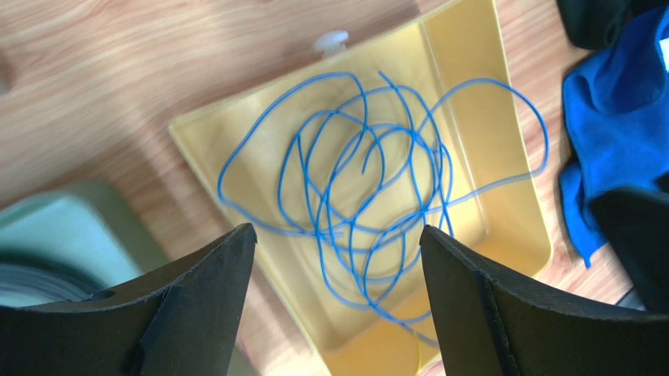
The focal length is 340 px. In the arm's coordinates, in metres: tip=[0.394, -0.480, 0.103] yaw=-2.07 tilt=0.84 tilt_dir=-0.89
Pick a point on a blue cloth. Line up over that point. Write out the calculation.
Blue cloth: at (613, 118)
Spot straight below the gripper: (291, 207)
Gap right in the image ≈ 0.296 m
Gap up in the image ≈ 0.070 m
Image right, in the arm's axes = (cos(yaw), sin(yaw)) = (cos(-2.07), sin(-2.07)) = (-0.479, -0.878)
Image up, in the arm's axes = (-sin(yaw), cos(yaw)) = (0.878, -0.479)
Move = gap right × image right + gap up × image up = 0.296 × (-0.479, -0.878) + 0.070 × (0.878, -0.479) = (-0.080, -0.293) m
Goal = tip + move = (0.394, -0.480) + (-0.080, -0.293) = (0.314, -0.773) m
Length of the move = √((-0.080)² + (-0.293)²) = 0.304 m
Already lined up (within 0.02 m)? 0.304 ≥ 0.02, so no
